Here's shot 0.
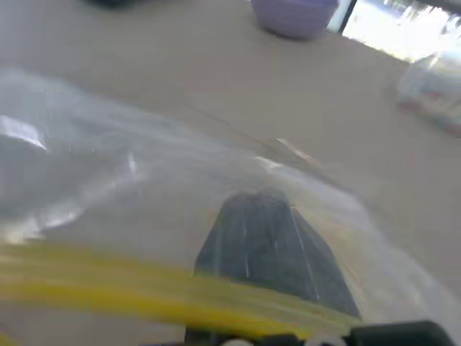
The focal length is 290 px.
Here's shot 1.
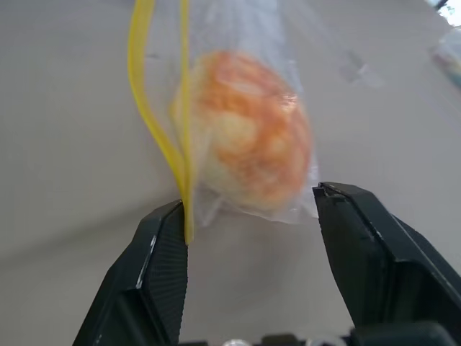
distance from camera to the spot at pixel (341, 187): 87 mm
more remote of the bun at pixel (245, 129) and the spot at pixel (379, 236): the bun at pixel (245, 129)
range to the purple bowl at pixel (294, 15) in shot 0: 355 mm
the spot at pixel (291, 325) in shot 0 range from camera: 85 mm
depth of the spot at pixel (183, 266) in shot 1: 88 mm
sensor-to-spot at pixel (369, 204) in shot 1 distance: 72 mm
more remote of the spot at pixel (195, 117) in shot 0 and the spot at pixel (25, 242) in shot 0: the spot at pixel (195, 117) in shot 0
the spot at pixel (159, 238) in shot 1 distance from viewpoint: 72 mm
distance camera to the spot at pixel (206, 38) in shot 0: 341 mm
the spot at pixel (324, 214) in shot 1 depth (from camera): 92 mm
